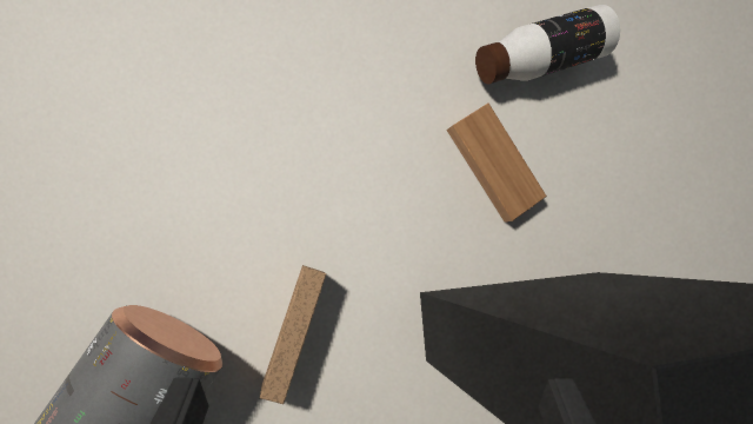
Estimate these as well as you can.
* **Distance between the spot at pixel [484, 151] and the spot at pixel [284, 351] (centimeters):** 21.5
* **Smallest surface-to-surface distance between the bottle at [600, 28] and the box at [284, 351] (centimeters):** 20.0
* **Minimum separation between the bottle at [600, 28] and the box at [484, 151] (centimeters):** 1.5
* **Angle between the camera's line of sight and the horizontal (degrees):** 77
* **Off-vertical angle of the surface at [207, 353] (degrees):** 0
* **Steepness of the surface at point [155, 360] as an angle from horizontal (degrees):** 6
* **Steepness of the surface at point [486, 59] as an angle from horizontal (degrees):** 90
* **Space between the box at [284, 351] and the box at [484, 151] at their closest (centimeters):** 14.8
